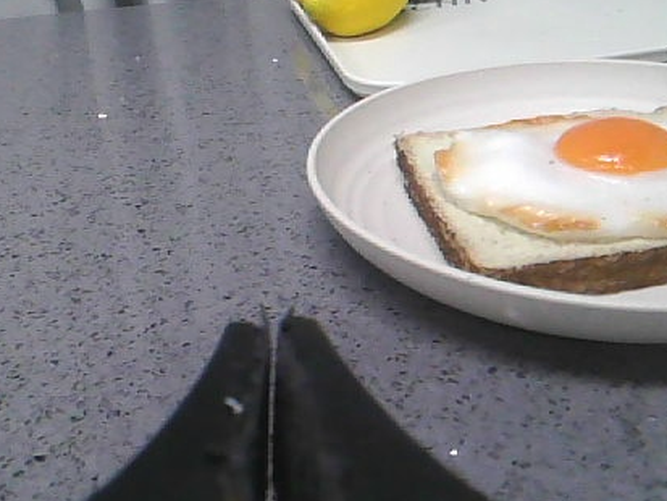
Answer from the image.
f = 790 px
Operator: Which is closer to where the photo was taken from, the surface at (401, 252) or the surface at (339, 450)?
Robot: The surface at (339, 450) is nearer.
Operator: Need the closer of the surface at (302, 223) and the surface at (288, 356) to the camera.
Robot: the surface at (288, 356)
Operator: Is the surface at (446, 325) more in the foreground than the surface at (498, 451)? True or false?
Robot: False
Operator: how far away is the surface at (352, 317) from the camera in this shot
Robot: Estimated at 0.253 m.
Operator: How much distance lies between the surface at (352, 317) and the surface at (339, 450), point to point?
Robot: Straight line: 0.174 m.
